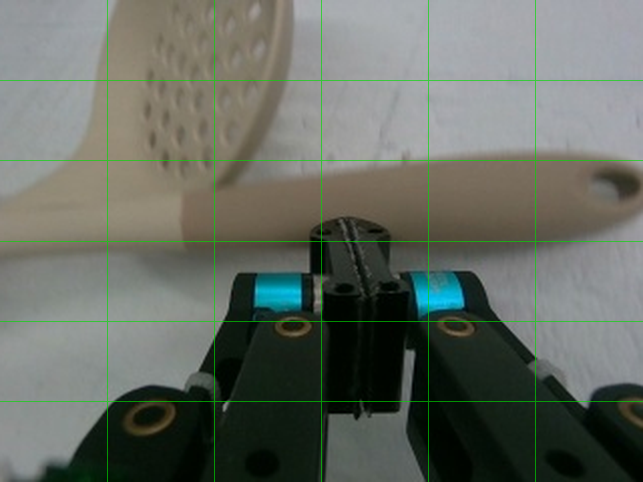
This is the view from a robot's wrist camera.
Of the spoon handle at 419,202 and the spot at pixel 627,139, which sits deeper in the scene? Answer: spot at pixel 627,139
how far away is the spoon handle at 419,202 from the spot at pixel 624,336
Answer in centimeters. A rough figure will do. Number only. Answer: 6
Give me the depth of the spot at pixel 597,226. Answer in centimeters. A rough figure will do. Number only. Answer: 11
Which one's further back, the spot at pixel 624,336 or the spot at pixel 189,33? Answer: spot at pixel 189,33
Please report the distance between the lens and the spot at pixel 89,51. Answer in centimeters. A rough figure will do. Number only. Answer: 21
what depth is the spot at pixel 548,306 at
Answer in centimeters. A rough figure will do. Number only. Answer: 11
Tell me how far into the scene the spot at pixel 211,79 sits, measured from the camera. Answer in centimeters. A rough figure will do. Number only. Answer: 13
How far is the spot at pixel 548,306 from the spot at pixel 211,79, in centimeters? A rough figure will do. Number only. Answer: 11
